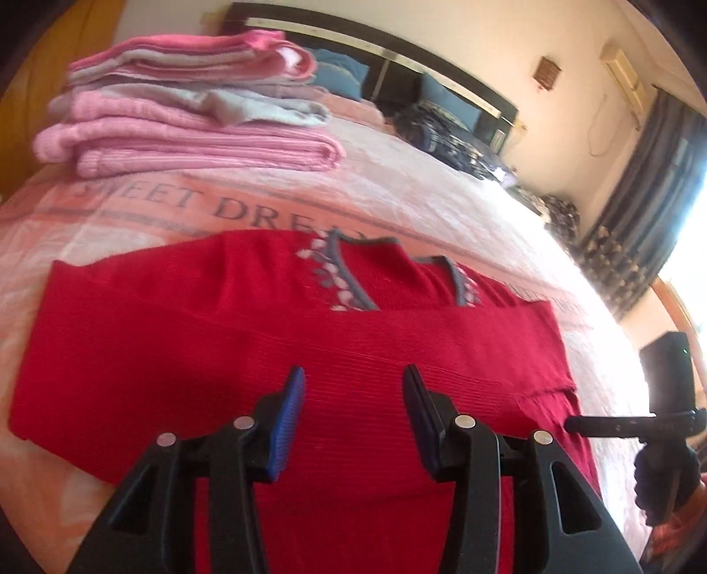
> In the actual world, the spot at x=422, y=119 is how far from the spot at x=563, y=436? A rough figure will do.
50 inches
> how far between the spot at x=120, y=288 and the spot at x=346, y=473
A rough figure will do.
7 inches
> the depth at the spot at x=422, y=119? A rough figure will do.
40 inches
> What's the distance from my viewpoint to the spot at x=563, y=436? A rough figure will do.
8 inches
> Does the spot at x=213, y=319 appear deeper in the image than the spot at x=134, y=414? (yes/no)
Yes
> What's the depth of the spot at x=120, y=288 in this frame? A rough figure will do.
5 inches
> Is the gap between the camera and the spot at x=346, y=473 smaller than 10 inches? (yes/no)
Yes
> Estimate how far the spot at x=213, y=319 lies from the spot at x=405, y=229 in the physical scene. A rough figure will do.
11 inches
